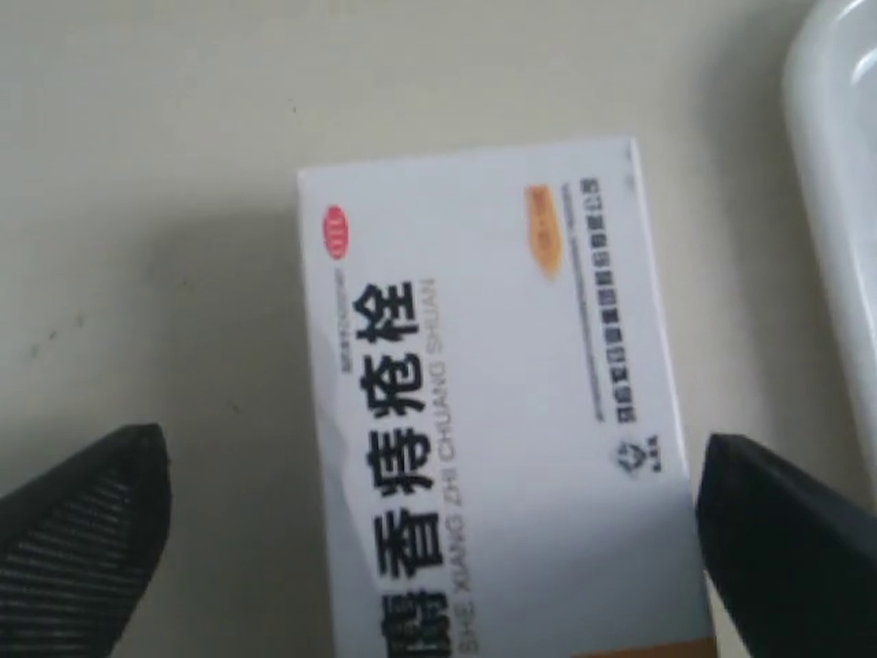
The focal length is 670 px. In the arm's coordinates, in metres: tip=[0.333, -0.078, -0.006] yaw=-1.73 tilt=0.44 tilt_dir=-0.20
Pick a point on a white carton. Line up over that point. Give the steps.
White carton: pixel (495, 411)
Where the gripper would land: (445, 478)
Offset right in the picture ≈ 0.006 m
Offset up in the picture ≈ 0.013 m
Picture right, in the arm's axes = (cos(yaw), sin(yaw)) = (cos(-1.73), sin(-1.73)) = (-0.159, -0.987)
Picture up, in the arm's axes = (-sin(yaw), cos(yaw)) = (0.987, -0.159)
Move = offset right · picture right + offset up · picture up = 0.006 · (-0.159, -0.987) + 0.013 · (0.987, -0.159) = (0.012, -0.008) m
Target = tip + move = (0.333, -0.078) + (0.012, -0.008) = (0.345, -0.086) m
Distance to move = √(0.012² + (-0.008)²) = 0.014 m
Lined up already (within 0.02 m)? 0.014 < 0.02, so yes
